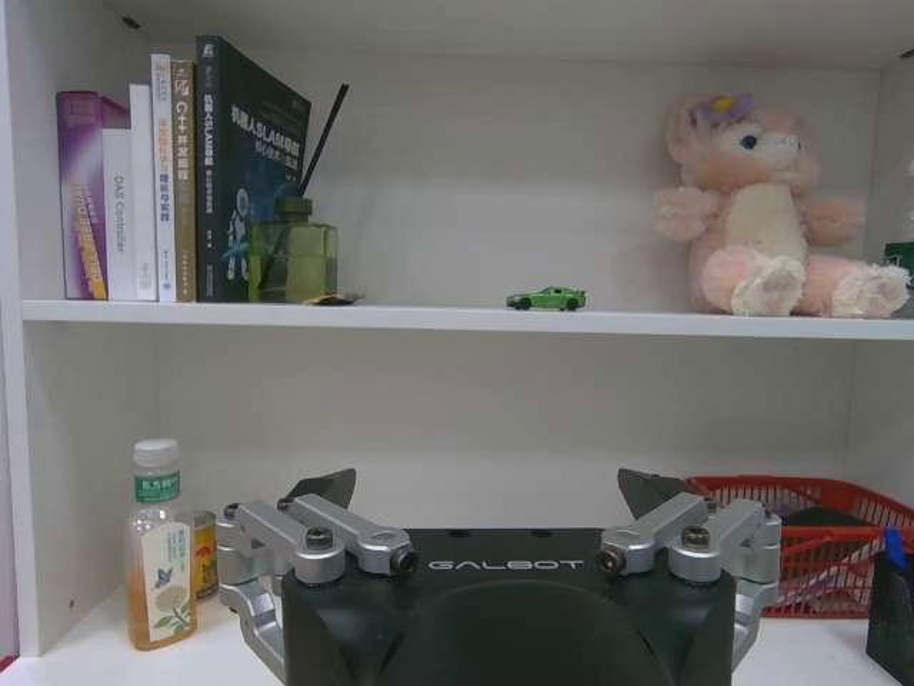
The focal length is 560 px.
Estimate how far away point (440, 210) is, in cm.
74.4
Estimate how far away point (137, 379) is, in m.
0.709
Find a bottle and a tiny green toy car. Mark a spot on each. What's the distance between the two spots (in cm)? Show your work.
Bottle: at (160, 550), depth ~ 54.9 cm
Tiny green toy car: at (546, 297), depth ~ 57.6 cm
Gap across the image ~ 45.7 cm
Depth gap = 57.6 - 54.9 = 2.7 cm
Distance = sqrt(gap across the image**2 + depth gap**2) = sqrt(45.7**2 + 2.7**2) = 45.8 cm
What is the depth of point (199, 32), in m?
0.675
